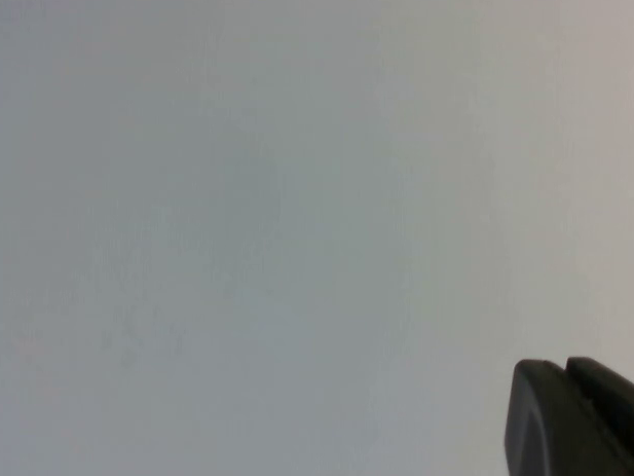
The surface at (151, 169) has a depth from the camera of 310 mm.
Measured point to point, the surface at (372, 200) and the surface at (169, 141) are 106 mm apart.
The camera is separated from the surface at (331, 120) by 314 mm.
